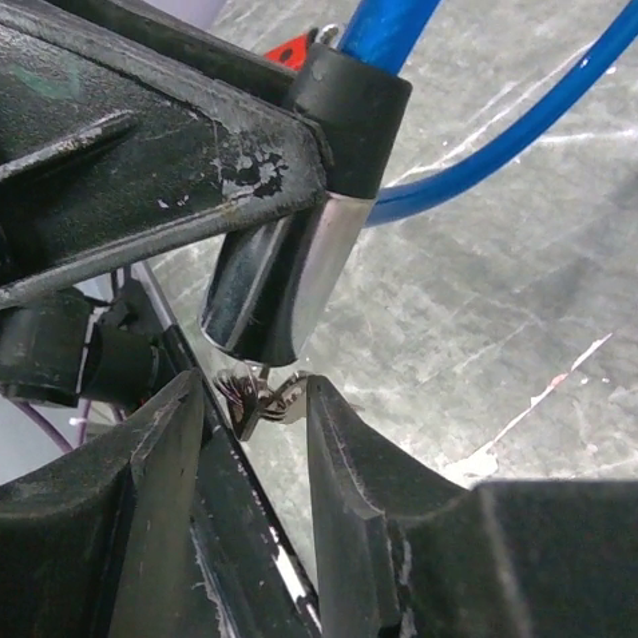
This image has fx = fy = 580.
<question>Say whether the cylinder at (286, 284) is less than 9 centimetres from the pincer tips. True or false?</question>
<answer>True.</answer>
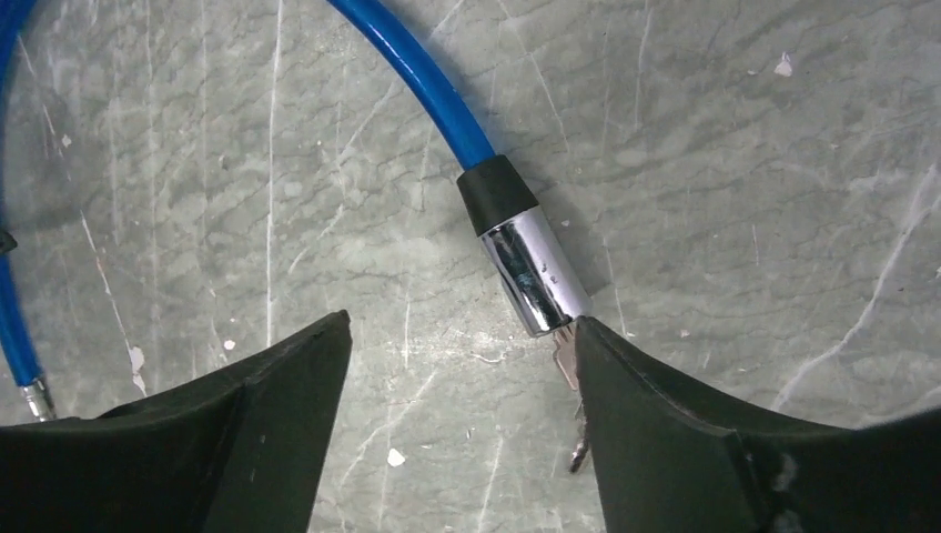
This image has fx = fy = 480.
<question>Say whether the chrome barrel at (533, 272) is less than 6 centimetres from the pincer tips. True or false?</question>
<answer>True.</answer>
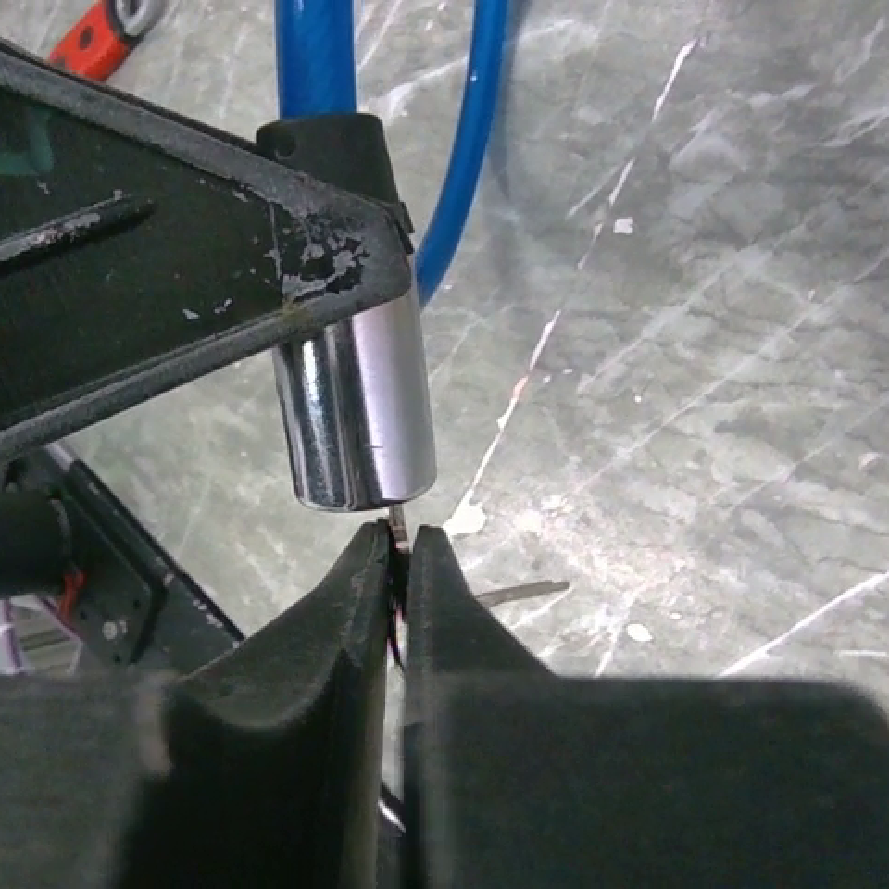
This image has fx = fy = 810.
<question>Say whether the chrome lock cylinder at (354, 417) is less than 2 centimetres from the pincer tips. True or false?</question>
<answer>False.</answer>
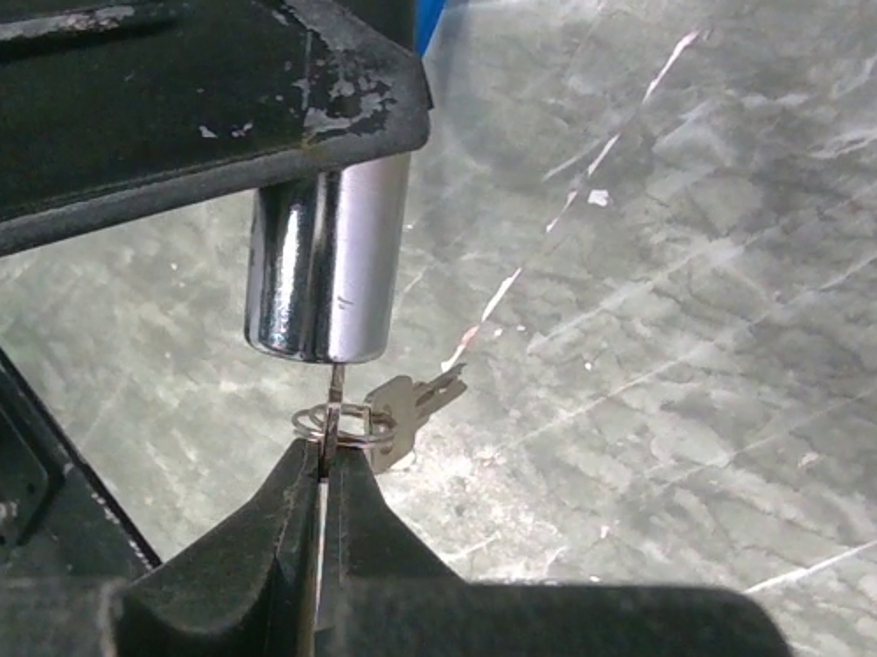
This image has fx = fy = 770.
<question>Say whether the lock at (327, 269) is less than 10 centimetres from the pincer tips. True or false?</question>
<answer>True.</answer>
